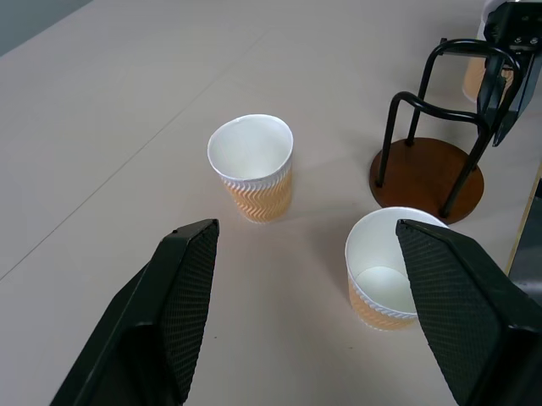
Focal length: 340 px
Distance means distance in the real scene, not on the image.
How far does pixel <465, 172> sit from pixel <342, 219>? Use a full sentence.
The Euclidean distance from pixel <342, 219> to pixel <465, 172> measures 11.6 centimetres.
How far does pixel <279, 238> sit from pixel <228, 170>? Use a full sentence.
The Euclidean distance from pixel <228, 170> to pixel <279, 238> measures 8.5 centimetres.
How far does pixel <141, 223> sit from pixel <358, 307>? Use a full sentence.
The Euclidean distance from pixel <358, 307> to pixel <141, 223> measures 24.7 centimetres.
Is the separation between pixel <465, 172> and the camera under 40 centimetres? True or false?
true
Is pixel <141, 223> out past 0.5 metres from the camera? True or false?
false
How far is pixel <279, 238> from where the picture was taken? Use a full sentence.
The z-distance from the camera to pixel <279, 238> is 33.3 centimetres.
